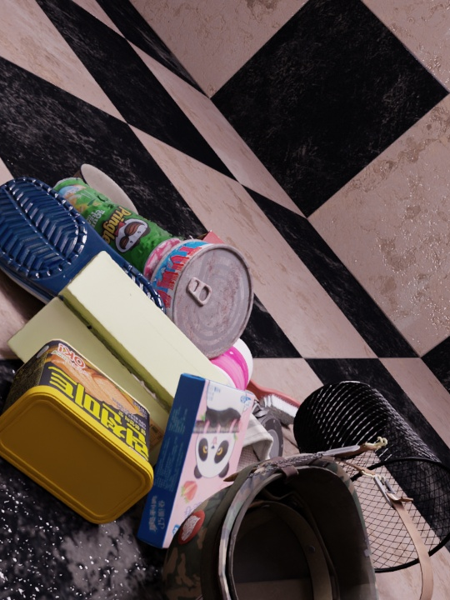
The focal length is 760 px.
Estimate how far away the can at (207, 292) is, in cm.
86.2
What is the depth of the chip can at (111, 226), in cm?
93.6
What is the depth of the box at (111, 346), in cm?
73.2
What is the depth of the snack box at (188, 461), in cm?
70.5
